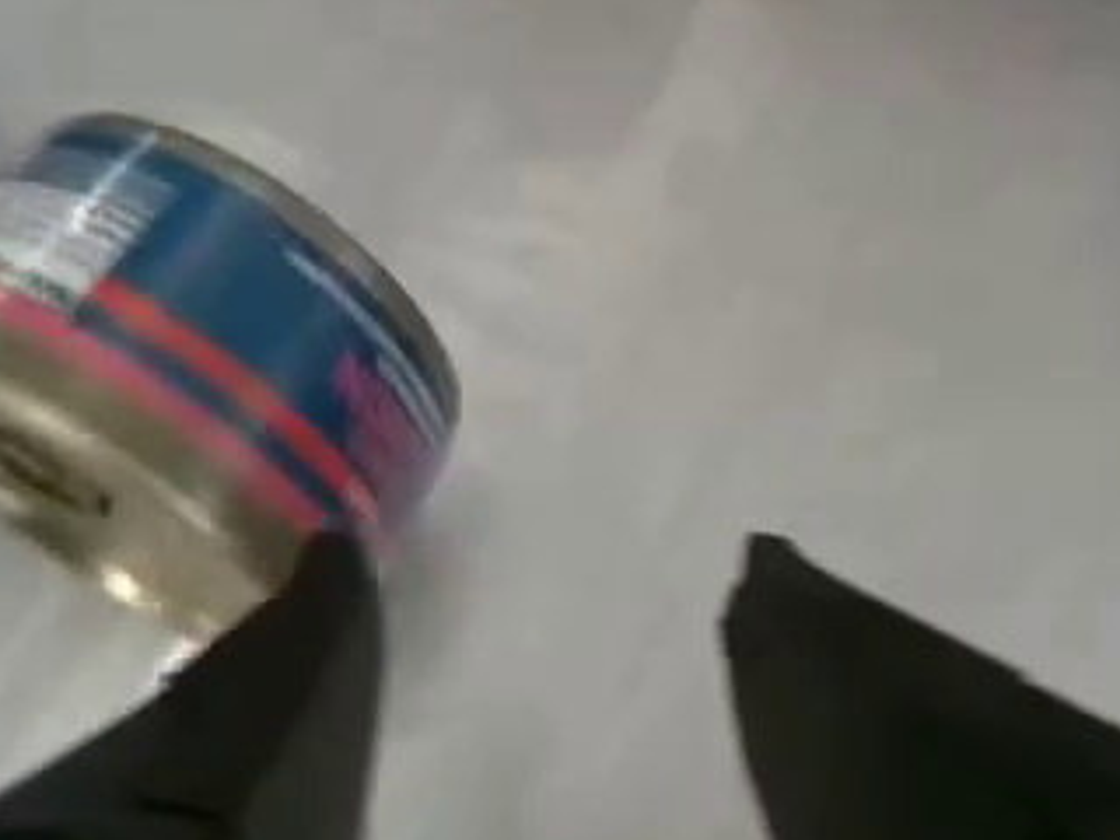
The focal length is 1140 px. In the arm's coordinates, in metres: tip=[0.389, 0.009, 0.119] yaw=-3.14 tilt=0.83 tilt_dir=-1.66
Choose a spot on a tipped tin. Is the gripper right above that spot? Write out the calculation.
Tipped tin: at (173, 411)
Where the gripper would land: (452, 772)
Gap right in the image ≈ -0.040 m
Gap up in the image ≈ 0.025 m
Image right, in the arm's axes = (cos(yaw), sin(yaw)) = (cos(-3.14), sin(-3.14)) = (-1.000, -0.002)
Image up, in the arm's axes = (-sin(yaw), cos(yaw)) = (0.002, -1.000)
Move = gap right × image right + gap up × image up = -0.040 × (-1.000, -0.002) + 0.025 × (0.002, -1.000) = (0.040, -0.025) m
Target = tip + move = (0.389, 0.009) + (0.040, -0.025) = (0.429, -0.016) m
Distance to move = √(0.040² + (-0.025)²) = 0.047 m
Lined up (within 0.02 m)? 0.047 ≥ 0.02, so no
